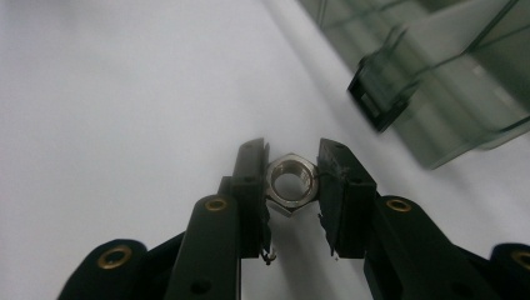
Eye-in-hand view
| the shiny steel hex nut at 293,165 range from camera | 0.09 m |
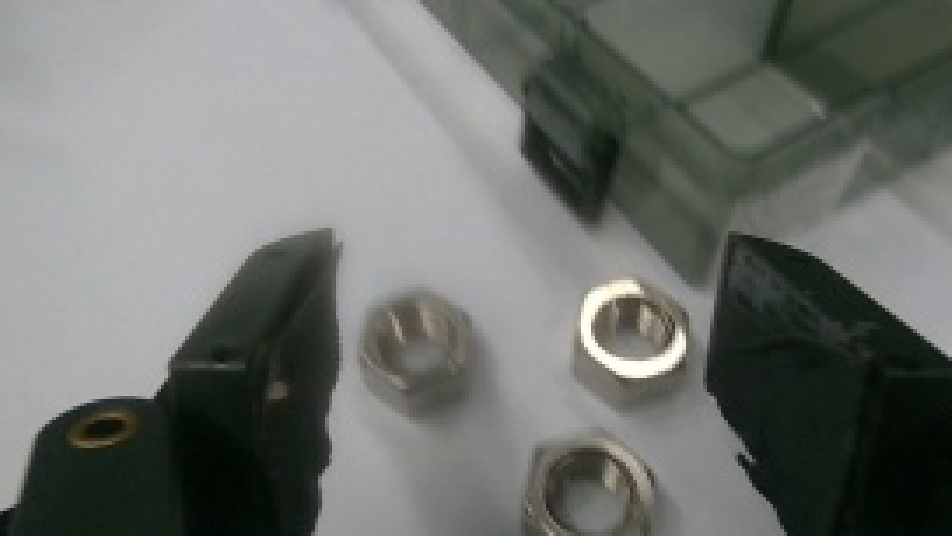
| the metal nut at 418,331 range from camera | 0.15 m |
